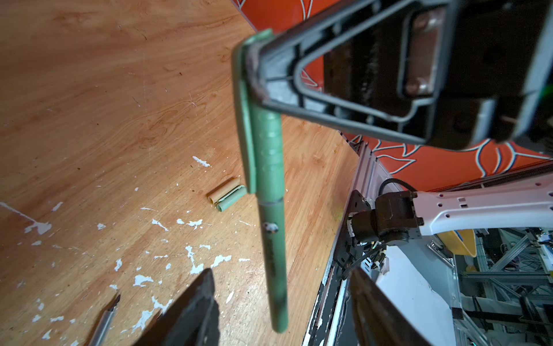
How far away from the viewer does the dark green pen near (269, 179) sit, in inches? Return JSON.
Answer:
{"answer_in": 3.0}
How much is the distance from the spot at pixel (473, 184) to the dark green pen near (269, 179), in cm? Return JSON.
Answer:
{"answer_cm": 77.0}
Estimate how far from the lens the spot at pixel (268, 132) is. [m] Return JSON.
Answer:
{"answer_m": 0.071}
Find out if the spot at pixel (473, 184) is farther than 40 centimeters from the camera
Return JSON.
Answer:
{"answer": true}
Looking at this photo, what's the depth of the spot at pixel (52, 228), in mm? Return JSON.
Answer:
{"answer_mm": 198}
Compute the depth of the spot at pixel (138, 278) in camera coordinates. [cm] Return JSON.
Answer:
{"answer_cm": 22.1}
